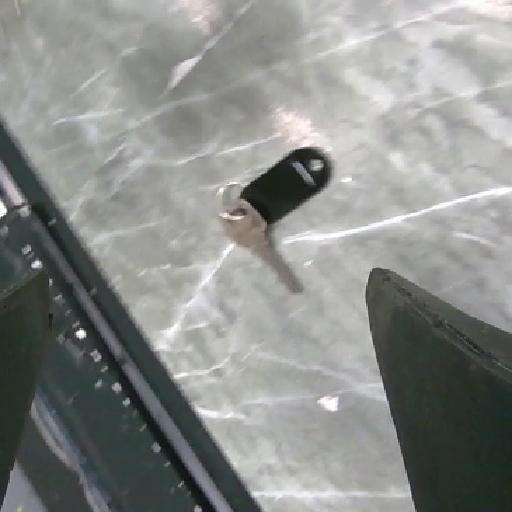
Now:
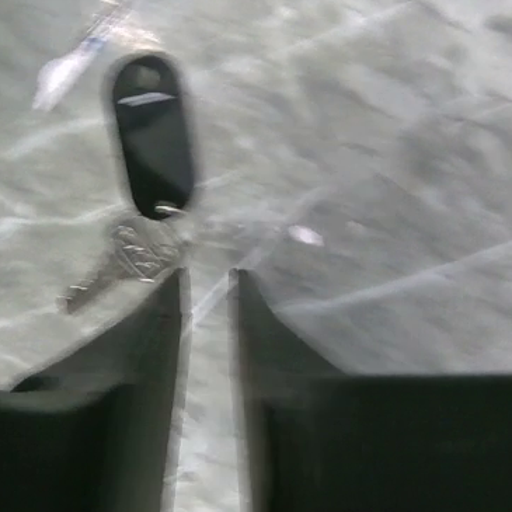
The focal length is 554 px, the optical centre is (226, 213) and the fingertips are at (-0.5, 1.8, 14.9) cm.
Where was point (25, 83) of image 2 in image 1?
[164, 76]
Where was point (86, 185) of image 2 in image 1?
[187, 140]
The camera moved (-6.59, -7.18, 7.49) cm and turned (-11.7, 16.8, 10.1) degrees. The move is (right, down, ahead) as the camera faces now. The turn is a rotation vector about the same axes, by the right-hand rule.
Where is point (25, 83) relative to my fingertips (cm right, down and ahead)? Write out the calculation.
In image 1: (164, 76)
Lens distortion: small
With the camera's turn undone = (164, 76) rotated by (11.7, -16.8, -10.1) degrees = (-63, -40)
Parallax in y = -40 - 83 = -123 px
Pixels from centre = -40 - 213 = -253 px
Depth = (focal length * move down - pixels from centre * move ahead) / parallax = (554 * (-7.18) - (-253) * 7.49) / (-123) = (-3977.72 - (-1894.97)) / (-123) = -2082.75 / (-123) = 16.9 cm
Right of the camera = (x - centre x) * depth / focal length = (25 - 226) * 16.9 / 554 = -6.1 cm
Down from the camera = (y - centre y) * depth / focal length = (83 - 213) * 16.9 / 554 = -4.0 cm
From the fingertips = (right, down, depth) - fingertips = (-6.1, -4.0, 16.9) - (-0.5, 1.8, 14.9) = (-5.6, -5.8, 2.0) cm
Would the fingertips close on that exact spot? no
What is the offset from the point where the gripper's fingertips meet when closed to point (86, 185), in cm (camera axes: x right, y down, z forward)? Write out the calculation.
In image 1: (187, 140)
Lens distortion: small
With the camera's turn undone = (187, 140) rotated by (11.7, -16.8, -10.1) degrees = (-16, 35)
Parallax in y = 35 - 185 = -150 px
Pixels from centre = 35 - 213 = -178 px
Depth = (focal length * move down - pixels from centre * move ahead) / parallax = (554 * (-7.18) - (-178) * 7.49) / (-150) = (-3977.72 - (-1333.22)) / (-150) = -2644.5 / (-150) = 17.6 cm
Right of the camera = (x - centre x) * depth / focal length = (86 - 226) * 17.6 / 554 = -4.4 cm
Down from the camera = (y - centre y) * depth / focal length = (185 - 213) * 17.6 / 554 = -0.9 cm
From the fingertips = (right, down, depth) - fingertips = (-4.4, -0.9, 17.6) - (-0.5, 1.8, 14.9) = (-3.9, -2.7, 2.7) cm
Would the fingertips close on that exact spot? no
